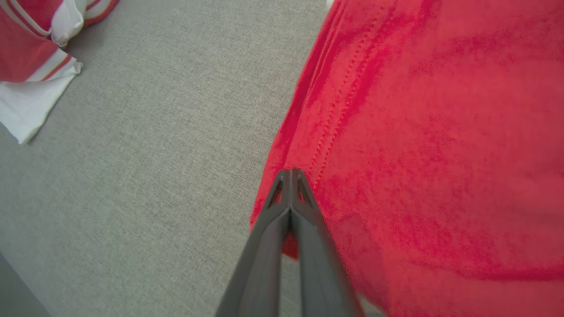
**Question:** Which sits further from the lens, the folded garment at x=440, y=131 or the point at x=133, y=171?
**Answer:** My answer is the point at x=133, y=171.

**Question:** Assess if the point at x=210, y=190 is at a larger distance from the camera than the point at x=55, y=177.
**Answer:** no

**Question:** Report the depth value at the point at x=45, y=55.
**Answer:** 0.18 m or so.

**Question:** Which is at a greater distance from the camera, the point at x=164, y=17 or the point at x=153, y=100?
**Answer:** The point at x=164, y=17 is more distant.

